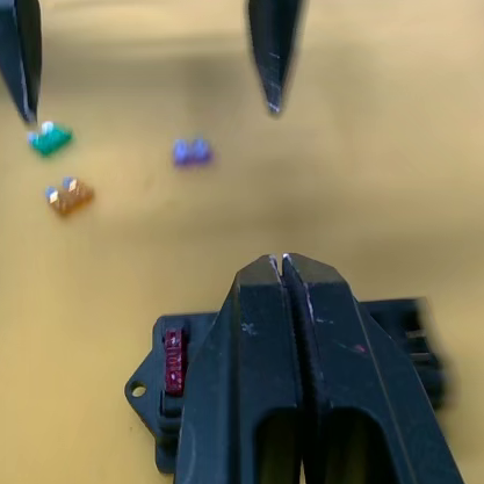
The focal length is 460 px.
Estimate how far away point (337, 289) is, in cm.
7.4
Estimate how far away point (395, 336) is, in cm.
14.3
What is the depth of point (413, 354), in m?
0.139
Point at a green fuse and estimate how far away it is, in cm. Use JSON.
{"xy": [52, 138], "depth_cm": 22.0}
